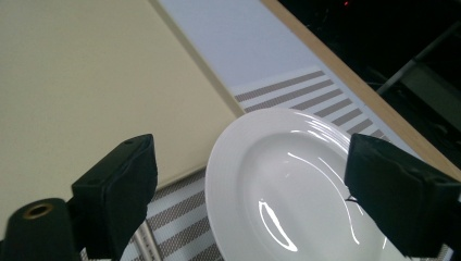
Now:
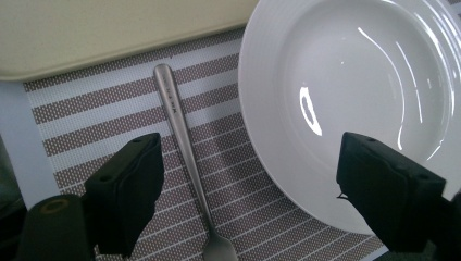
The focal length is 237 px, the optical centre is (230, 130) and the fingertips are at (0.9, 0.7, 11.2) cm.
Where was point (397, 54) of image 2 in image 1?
[322, 165]
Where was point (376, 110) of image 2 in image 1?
[326, 212]
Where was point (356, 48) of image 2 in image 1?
[292, 165]
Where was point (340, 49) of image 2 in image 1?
[281, 168]
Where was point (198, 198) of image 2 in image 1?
out of view
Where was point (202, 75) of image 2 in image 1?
[174, 217]
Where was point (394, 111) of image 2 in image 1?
[339, 210]
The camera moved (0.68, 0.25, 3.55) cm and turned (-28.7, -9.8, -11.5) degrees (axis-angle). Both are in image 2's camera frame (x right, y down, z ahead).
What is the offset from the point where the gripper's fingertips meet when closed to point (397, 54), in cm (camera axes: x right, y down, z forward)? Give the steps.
Match in image 1: (322, 165)
Lens distortion: small, but the point shifts too little to triangulate reliably
Estimated depth ≈ 20.8 cm
Right of the camera = (x − centre x) × depth ÷ focal length = (397 − 230) × 20.8 ÷ 237 = 14.7 cm
Down from the camera = (y − centre y) × depth ÷ focal length = (54 − 130) × 20.8 ÷ 237 = -6.7 cm
Offset = (right, down, depth) − fingertips = (14.7, -6.7, 20.8) − (0.9, 0.7, 11.2) = (13.8, -7.4, 9.6) cm
Between the fingers? no
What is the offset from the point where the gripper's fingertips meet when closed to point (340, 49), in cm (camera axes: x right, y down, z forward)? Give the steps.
Match in image 1: (281, 168)
Lens distortion: small, but the point shifts too little to triangulate reliably
Estimated depth ≈ 20.1 cm
Right of the camera ≈ 9.5 cm
Down from the camera ≈ -6.9 cm
Offset = (right, down, depth) − fingertips = (9.5, -6.9, 20.1) − (0.9, 0.7, 11.2) = (8.6, -7.6, 8.9) cm
Between the fingers? no
